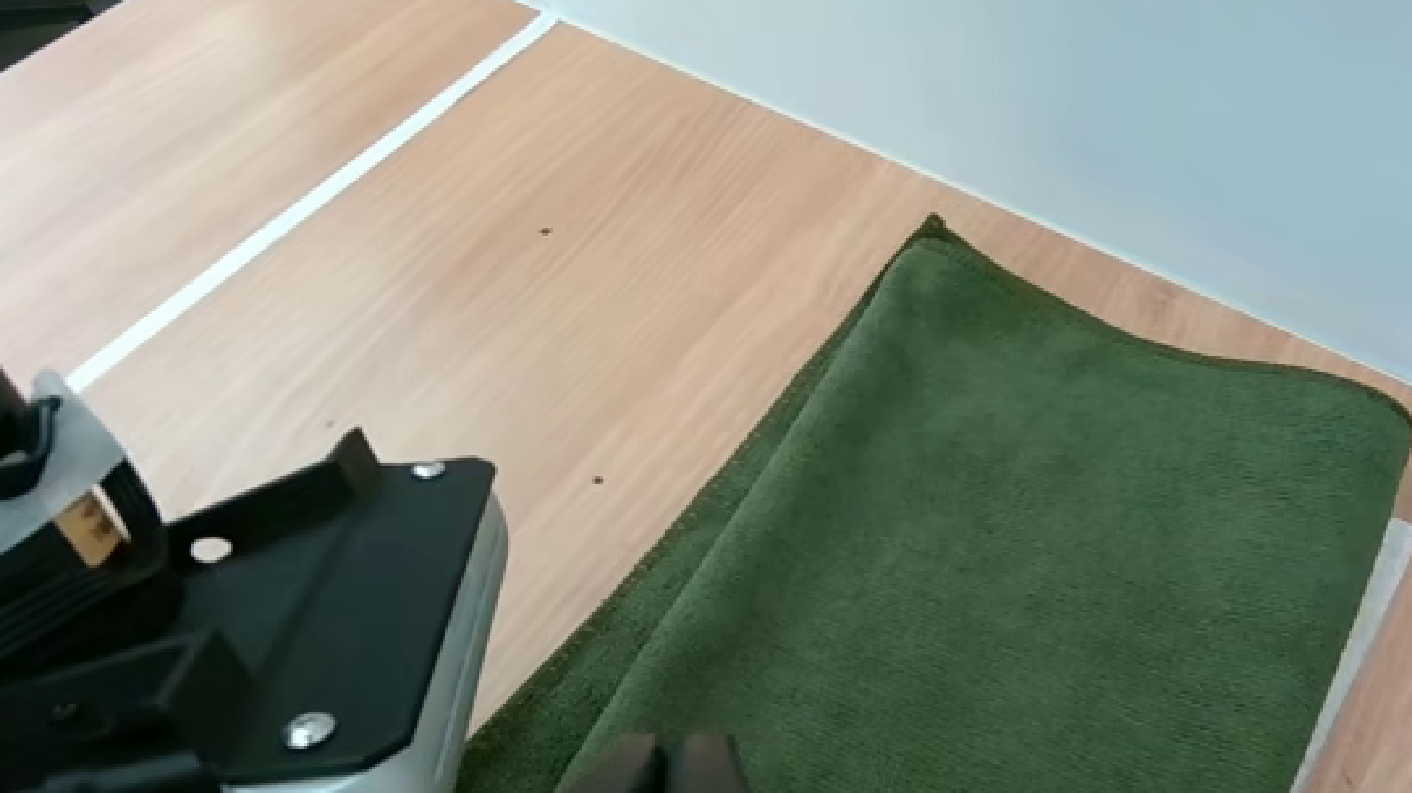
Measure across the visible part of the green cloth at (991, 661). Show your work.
Actual size ≈ 20.3 cm
Opposite edges: (668, 532), (1291, 781)
Size in the image = √((1291 - 668)² + (781 - 532)²) = 671 px
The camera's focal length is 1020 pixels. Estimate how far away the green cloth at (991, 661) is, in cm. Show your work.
Depth = focal length · actual size / size in the image = 1020 · 20.3 / 671 = 30.9 cm
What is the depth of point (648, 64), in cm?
48.5
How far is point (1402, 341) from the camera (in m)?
0.35
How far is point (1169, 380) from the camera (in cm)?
36.6
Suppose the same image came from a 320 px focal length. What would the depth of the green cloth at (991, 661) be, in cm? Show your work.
Depth = focal length · actual size / size in the image = 320 · 20.3 / 671 = 9.7 cm
